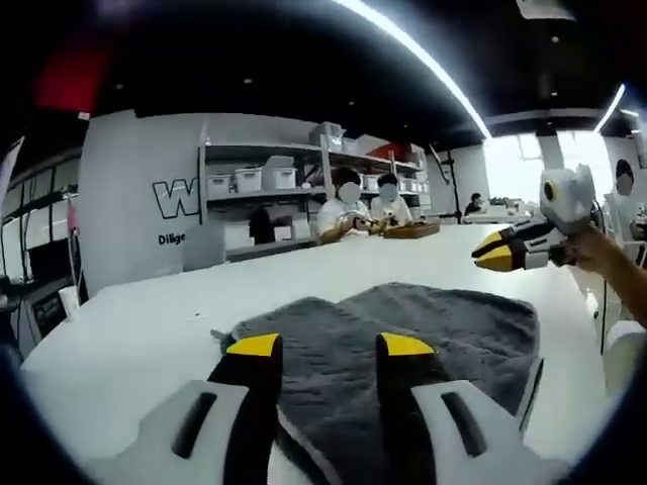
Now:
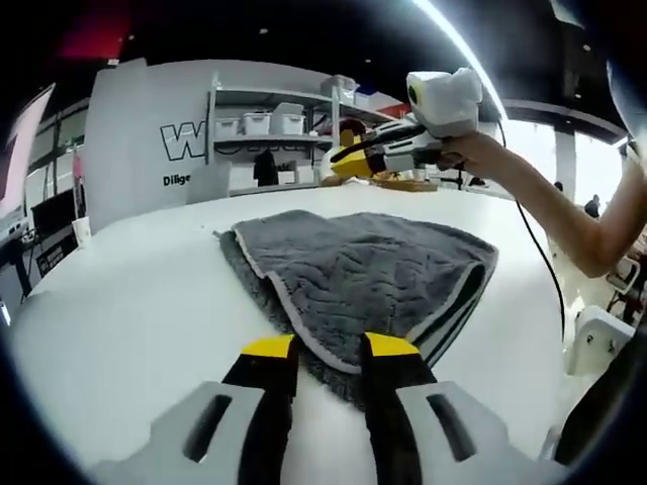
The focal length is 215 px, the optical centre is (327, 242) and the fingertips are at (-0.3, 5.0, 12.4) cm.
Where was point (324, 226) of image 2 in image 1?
[344, 323]
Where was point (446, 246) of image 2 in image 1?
[484, 322]
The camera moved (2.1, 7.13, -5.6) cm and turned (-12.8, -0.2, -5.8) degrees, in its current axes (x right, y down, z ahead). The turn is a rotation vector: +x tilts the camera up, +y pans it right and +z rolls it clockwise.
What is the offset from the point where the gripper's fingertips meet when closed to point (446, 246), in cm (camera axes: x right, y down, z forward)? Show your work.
In image 1: (484, 322)
Lens distortion: too large to triangulate
Depth ~ 28.5 cm
Right of the camera ~ 17.7 cm
Down from the camera ~ 0.5 cm
From the fingertips = (right, down, depth) - fingertips = (17.7, 0.5, 28.5) - (-0.3, 5.0, 12.4) = (18.0, -4.5, 16.1) cm
If I closed now, would that point be between the fingertips? no
